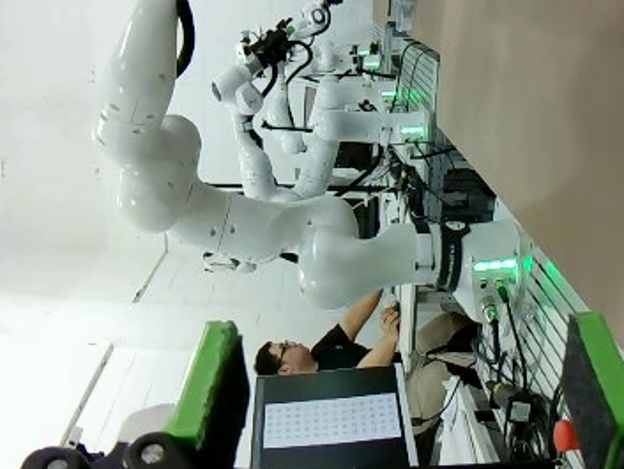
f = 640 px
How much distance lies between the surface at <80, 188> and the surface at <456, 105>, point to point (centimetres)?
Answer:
450.4 centimetres
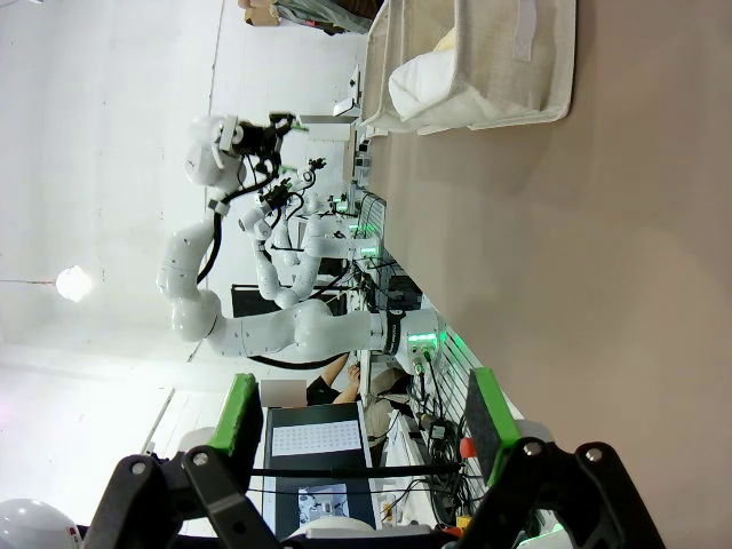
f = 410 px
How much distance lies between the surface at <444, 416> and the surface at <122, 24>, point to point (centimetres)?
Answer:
545.1 centimetres
